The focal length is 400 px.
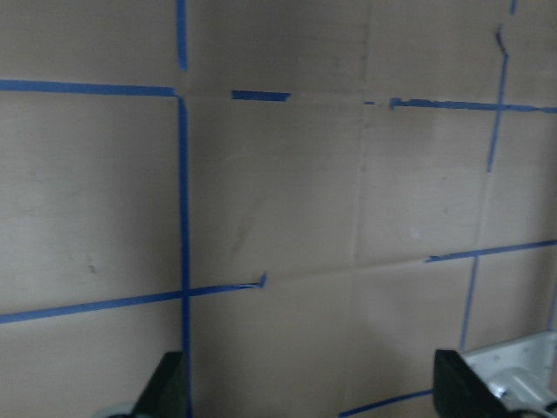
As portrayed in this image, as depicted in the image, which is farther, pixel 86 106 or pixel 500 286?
pixel 500 286

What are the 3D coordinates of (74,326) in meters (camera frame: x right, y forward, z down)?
(-0.234, 0.453, 0.133)

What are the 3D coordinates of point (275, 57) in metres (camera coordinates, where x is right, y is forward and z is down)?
(-0.008, 0.477, -0.179)

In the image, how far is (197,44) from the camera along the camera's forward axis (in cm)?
44.0

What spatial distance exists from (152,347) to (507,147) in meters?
0.61

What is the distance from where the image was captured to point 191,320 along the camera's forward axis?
50.6cm

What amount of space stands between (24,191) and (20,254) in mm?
67

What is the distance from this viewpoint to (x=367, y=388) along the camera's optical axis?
65.1 cm

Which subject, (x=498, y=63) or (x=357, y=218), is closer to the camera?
(x=357, y=218)

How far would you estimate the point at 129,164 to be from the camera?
1.442 ft

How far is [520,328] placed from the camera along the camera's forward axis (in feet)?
2.55

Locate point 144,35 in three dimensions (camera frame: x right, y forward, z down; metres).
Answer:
(-0.144, 0.418, -0.180)

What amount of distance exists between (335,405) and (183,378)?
1.852 feet

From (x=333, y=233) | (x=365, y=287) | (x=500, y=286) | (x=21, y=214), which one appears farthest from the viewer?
(x=500, y=286)

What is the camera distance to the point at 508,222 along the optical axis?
698mm

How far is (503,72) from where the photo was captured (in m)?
0.62

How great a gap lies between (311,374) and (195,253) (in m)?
0.27

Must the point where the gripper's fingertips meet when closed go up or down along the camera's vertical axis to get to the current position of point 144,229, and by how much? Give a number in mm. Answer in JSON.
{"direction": "up", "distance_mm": 35}

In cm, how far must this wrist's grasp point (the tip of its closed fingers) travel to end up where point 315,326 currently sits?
44.0

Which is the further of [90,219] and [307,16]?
[307,16]

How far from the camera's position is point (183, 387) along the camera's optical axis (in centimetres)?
13.8

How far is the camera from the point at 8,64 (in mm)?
379

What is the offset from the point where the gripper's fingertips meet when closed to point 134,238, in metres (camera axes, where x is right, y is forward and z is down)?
(-0.180, 0.298, -0.025)

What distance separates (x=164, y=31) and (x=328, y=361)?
0.50 metres

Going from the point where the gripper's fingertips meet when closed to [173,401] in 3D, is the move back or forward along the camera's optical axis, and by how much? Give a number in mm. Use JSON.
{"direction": "back", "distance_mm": 34}

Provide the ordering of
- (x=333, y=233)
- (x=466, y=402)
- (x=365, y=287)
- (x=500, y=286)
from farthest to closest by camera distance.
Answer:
(x=500, y=286) > (x=365, y=287) > (x=333, y=233) > (x=466, y=402)

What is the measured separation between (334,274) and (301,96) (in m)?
0.25
